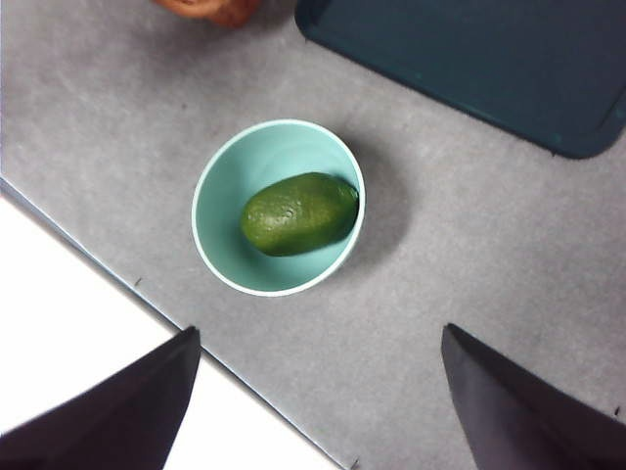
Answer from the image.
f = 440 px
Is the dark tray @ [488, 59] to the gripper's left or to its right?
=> right
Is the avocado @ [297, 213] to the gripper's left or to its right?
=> left
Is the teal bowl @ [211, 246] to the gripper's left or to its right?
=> left
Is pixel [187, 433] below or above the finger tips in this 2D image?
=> below
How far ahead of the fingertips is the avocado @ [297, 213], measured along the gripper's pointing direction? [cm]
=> 16.7 cm
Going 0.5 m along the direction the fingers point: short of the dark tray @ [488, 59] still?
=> no
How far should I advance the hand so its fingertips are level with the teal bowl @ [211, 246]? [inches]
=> 6.7 in
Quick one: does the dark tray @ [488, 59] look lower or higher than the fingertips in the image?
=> higher
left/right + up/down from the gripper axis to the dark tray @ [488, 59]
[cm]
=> 12.2 cm right / 7.4 cm up
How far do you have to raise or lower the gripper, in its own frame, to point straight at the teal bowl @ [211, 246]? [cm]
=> 4.4 cm down
